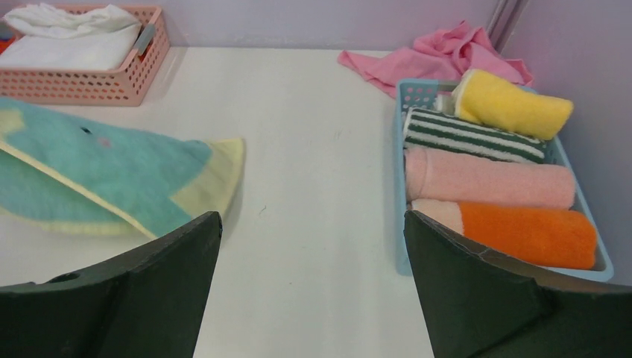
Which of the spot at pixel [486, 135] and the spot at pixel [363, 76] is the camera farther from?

spot at pixel [363, 76]

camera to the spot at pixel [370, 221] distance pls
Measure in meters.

0.444

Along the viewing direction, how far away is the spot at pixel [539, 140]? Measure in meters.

0.420

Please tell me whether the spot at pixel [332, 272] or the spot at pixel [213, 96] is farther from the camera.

spot at pixel [213, 96]

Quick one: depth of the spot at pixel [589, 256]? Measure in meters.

0.324

